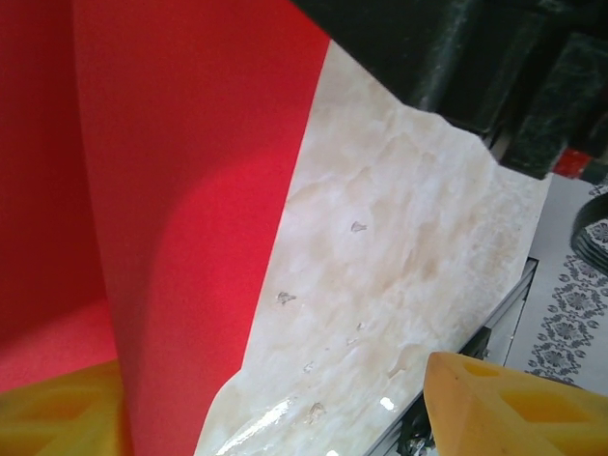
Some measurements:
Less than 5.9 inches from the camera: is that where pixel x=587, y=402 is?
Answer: Yes
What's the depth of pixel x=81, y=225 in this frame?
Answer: 3.8 inches
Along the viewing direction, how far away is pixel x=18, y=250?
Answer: 3.5 inches
